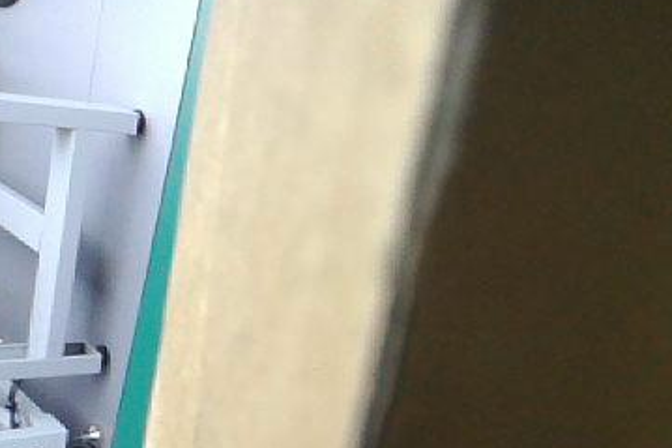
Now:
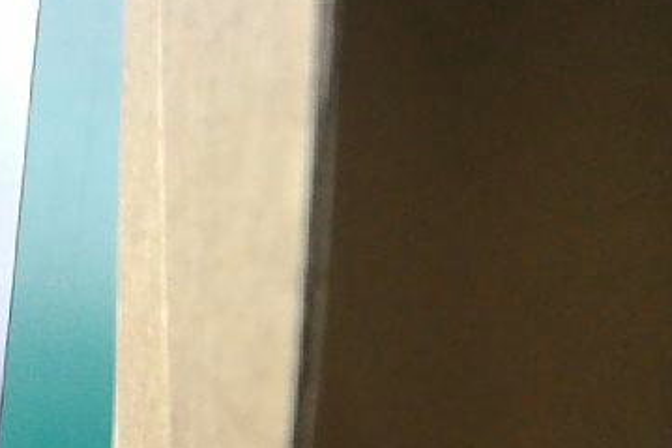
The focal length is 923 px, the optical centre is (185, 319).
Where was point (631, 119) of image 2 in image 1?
out of view
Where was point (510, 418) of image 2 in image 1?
out of view
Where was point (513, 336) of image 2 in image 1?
out of view
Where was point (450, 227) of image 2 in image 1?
out of view
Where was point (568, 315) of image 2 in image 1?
out of view
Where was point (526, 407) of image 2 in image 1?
out of view
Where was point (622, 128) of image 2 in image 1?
out of view
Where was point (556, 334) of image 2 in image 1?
out of view
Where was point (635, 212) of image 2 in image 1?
out of view
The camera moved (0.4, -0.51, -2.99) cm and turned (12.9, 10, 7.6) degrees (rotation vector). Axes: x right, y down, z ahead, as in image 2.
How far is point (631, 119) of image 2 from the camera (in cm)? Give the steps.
In image 1: out of view, so can't triangulate
Estimated depth ~ 22.2 cm
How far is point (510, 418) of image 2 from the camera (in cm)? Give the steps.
In image 1: out of view, so can't triangulate
Estimated depth ~ 20.4 cm
